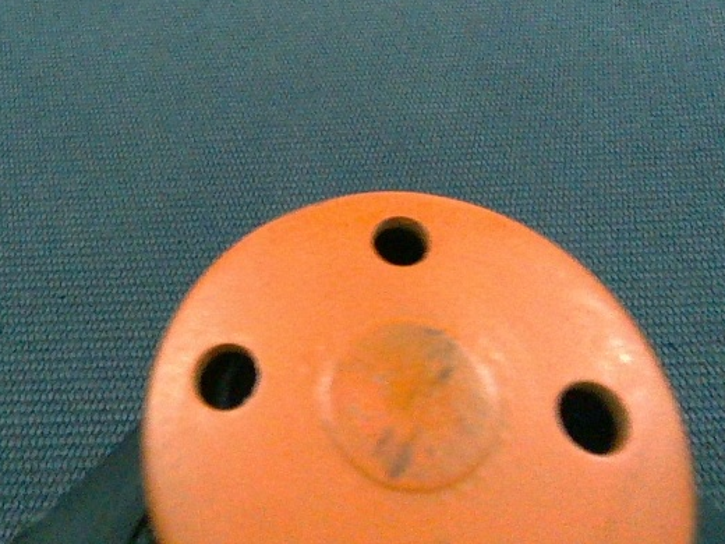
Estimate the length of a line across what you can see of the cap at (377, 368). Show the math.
Physical size ≈ 6.2 cm
Endpoints: (154, 368), (661, 368)
Size in pixels = 661 - 154 = 507 px
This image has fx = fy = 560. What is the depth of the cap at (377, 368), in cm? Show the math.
Distance from the camera = focal length × physical size / size in pixels = 560 × 6.2 / 507 = 6.8 cm
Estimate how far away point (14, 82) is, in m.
0.202
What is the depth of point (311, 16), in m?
0.220
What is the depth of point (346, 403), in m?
0.065
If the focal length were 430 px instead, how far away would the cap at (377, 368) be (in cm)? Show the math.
Distance from the camera = focal length × physical size / size in pixels = 430 × 6.2 / 507 = 5.3 cm
